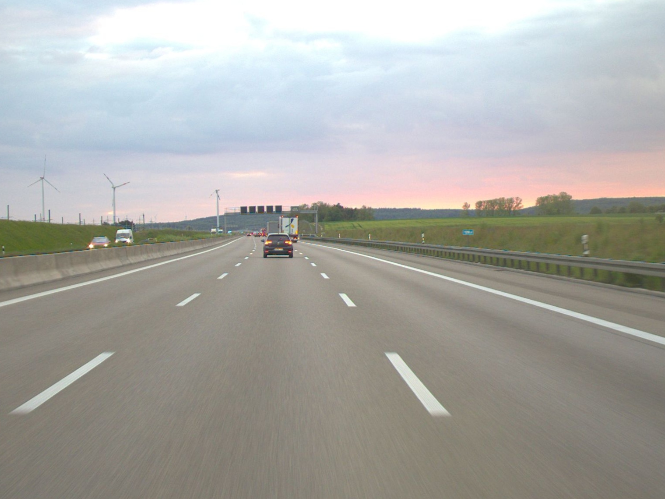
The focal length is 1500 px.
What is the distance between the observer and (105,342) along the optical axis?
19545mm

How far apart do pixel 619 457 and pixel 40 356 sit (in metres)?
9.26

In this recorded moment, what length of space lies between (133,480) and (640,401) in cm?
598

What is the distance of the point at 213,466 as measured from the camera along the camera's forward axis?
9.59 meters

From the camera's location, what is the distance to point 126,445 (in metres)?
10.6

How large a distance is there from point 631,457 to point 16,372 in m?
7.79

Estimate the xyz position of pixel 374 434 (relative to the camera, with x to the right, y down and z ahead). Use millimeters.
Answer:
(314, 1354, 11084)

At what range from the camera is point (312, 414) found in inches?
488

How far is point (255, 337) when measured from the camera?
21.0 metres

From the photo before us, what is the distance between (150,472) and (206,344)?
33.8 feet

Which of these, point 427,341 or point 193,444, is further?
point 427,341

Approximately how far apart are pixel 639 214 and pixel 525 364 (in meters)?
39.8

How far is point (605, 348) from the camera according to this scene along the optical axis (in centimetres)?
1918

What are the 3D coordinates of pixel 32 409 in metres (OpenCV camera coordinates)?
(-2.51, 1.33, 12.50)

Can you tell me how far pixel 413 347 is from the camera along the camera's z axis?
19.2m

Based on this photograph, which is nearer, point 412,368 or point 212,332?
point 412,368

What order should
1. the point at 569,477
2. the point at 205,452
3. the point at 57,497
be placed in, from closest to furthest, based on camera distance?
the point at 57,497
the point at 569,477
the point at 205,452

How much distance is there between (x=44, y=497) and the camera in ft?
28.0

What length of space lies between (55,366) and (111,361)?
84 cm

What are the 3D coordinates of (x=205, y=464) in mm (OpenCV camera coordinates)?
(-819, 1383, 9694)

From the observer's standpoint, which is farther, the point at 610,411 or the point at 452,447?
the point at 610,411

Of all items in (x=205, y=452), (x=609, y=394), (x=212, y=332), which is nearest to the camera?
(x=205, y=452)

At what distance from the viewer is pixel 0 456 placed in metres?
9.90
